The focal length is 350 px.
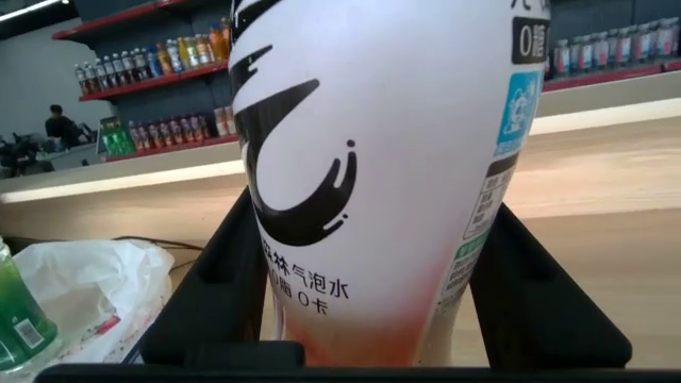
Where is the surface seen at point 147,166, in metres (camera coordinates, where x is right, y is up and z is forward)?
(-0.326, 0.042, 0.588)

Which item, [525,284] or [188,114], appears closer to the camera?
[525,284]

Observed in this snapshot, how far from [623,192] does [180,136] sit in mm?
2344

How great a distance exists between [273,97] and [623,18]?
227.6cm

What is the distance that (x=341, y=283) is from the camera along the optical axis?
79 millimetres

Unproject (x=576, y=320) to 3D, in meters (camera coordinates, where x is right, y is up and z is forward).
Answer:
(0.047, -0.026, 0.069)

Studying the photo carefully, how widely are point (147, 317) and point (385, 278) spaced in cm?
46.5

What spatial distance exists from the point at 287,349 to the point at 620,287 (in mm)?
449

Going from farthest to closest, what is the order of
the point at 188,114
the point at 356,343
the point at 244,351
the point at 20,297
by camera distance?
1. the point at 188,114
2. the point at 20,297
3. the point at 356,343
4. the point at 244,351

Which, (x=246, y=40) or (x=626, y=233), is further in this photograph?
(x=626, y=233)

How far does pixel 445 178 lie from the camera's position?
6.7cm

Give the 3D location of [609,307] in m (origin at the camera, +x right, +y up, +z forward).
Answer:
(0.274, -0.119, 0.353)

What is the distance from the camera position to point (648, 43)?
1.574 meters

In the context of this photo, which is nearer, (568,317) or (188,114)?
(568,317)

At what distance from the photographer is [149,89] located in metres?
2.262

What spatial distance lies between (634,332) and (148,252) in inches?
23.83

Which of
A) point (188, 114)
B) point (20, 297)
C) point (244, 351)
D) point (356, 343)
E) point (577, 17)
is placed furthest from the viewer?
point (188, 114)

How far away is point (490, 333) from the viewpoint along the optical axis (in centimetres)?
9.2

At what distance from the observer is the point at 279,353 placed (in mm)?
62

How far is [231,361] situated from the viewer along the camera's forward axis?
0.197ft

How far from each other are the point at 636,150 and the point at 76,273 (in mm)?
821

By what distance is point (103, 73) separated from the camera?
222.8 cm

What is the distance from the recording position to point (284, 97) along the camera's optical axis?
0.065m
